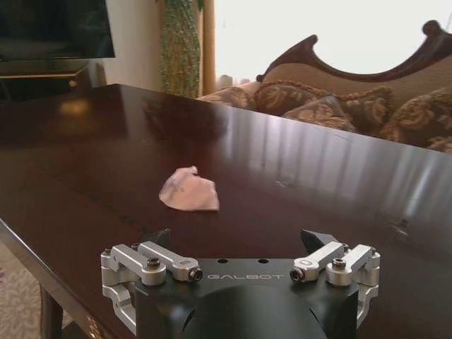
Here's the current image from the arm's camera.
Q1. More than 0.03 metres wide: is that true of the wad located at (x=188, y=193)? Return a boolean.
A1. True

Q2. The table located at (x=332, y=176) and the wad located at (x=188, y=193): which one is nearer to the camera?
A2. The wad.

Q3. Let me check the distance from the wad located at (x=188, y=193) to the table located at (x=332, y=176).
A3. 7.0 inches.

